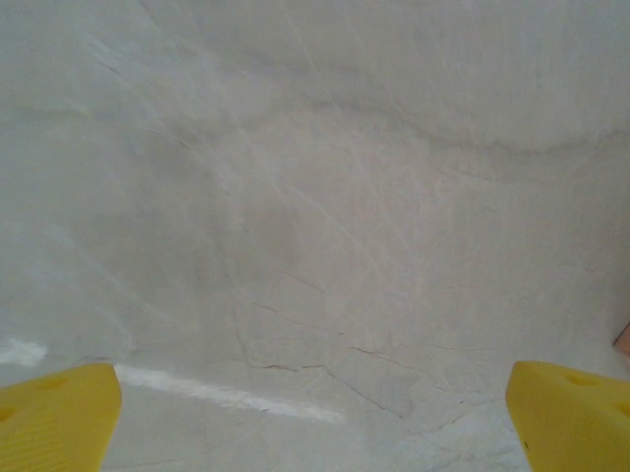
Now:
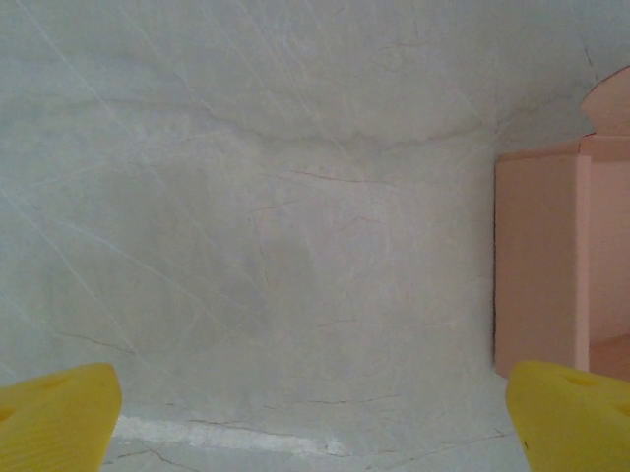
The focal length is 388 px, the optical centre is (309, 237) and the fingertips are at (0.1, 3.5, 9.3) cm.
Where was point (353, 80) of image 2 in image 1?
[501, 99]
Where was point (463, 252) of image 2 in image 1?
[556, 243]
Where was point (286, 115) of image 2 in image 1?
[451, 123]
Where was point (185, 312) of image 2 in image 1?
[362, 266]
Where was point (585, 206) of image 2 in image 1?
out of view
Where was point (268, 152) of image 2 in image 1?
[434, 151]
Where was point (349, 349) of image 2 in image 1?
[464, 309]
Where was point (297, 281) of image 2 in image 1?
[438, 252]
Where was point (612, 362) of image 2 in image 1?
out of view
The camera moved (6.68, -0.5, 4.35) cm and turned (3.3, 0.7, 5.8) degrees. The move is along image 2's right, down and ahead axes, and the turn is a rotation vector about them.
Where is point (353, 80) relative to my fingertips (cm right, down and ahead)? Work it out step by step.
Match in image 1: (501, 99)
Lens distortion: small
Corrected for the turn = (501, 99) rotated by (-3.3, -0.7, -5.8) degrees = (478, 107)
Disparity in x = 478 - 353 = 125 px
Pixels from centre = 478 - 309 = 169 px
Depth = (focal length * move right - pixels from centre * move ahead) / disparity = (388 * 6.68 - 169 * 4.35) / 125 = (2591.84 - 735.15) / 125 = 1856.69 / 125 = 14.9 cm
Right of the camera = (x - centre x) * depth / focal length = (353 - 309) * 14.9 / 388 = 1.7 cm
Down from the camera = (y - centre y) * depth / focal length = (80 - 237) * 14.9 / 388 = -6.0 cm
From the fingertips = (right, down, depth) - fingertips = (1.7, -6.0, 14.9) - (0.1, 3.5, 9.3) = (1.6, -9.5, 5.6) cm
Between the fingers? no
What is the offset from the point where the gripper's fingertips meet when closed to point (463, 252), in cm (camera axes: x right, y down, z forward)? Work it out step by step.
Match in image 1: (556, 243)
Lens distortion: small
Corrected for the turn = (556, 243) rotated by (-3.3, -0.7, -5.8) degrees = (550, 241)
Disparity in x = 550 - 463 = 87 px
Pixels from centre = 550 - 309 = 241 px
Depth = (focal length * move right - pixels from centre * move ahead) / disparity = (388 * 6.68 - 241 * 4.35) / 87 = (2591.84 - 1048.35) / 87 = 1543.49 / 87 = 17.7 cm
Right of the camera = (x - centre x) * depth / focal length = (463 - 309) * 17.7 / 388 = 7.0 cm
Down from the camera = (y - centre y) * depth / focal length = (252 - 237) * 17.7 / 388 = 0.7 cm
From the fingertips = (right, down, depth) - fingertips = (7.0, 0.7, 17.7) - (0.1, 3.5, 9.3) = (6.9, -2.8, 8.4) cm
Between the fingers? no
